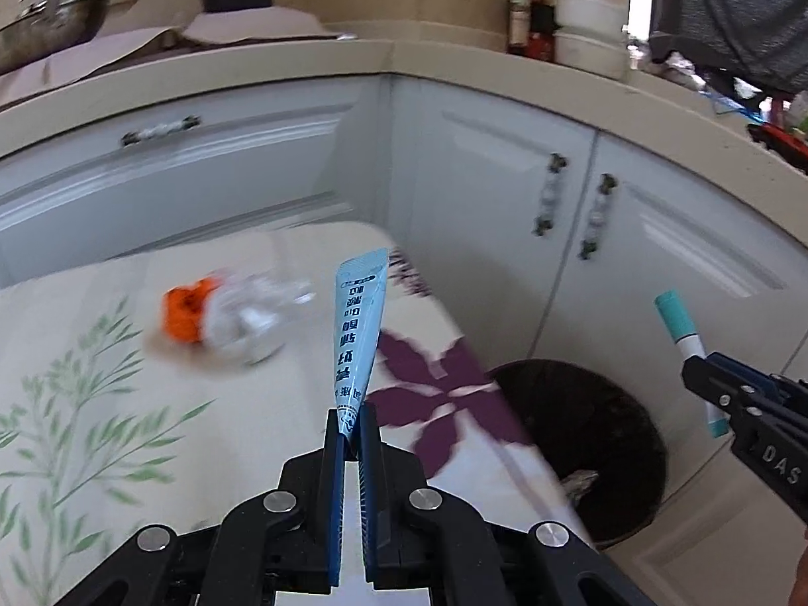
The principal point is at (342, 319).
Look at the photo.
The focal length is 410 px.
Input: What is the 3D position of the tube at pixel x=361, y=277 relative to the camera, given as x, y, z in cm with axes x right, y up, z forward?
Output: [0.4, 1.6, 15.2]
